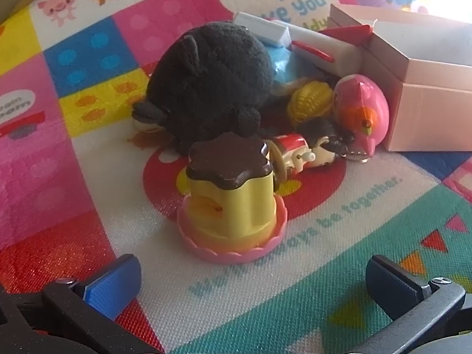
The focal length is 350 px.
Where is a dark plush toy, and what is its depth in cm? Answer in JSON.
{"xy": [208, 87], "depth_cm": 19.9}
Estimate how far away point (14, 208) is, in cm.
18.6
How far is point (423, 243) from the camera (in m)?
0.167
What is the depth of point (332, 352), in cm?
12.2
